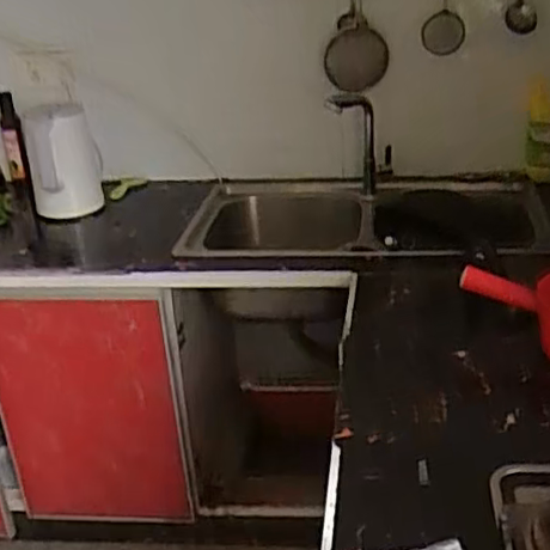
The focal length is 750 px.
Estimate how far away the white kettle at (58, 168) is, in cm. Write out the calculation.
Endpoints: (55, 104), (74, 219)
Real span ≈ 26.3 cm
Span in pixels = √((74 − 55)² + (219 − 104)²) = 117 px
Depth = focal length × real span ÷ span in pixels = 750 × 26.3 ÷ 117 = 168.6 cm
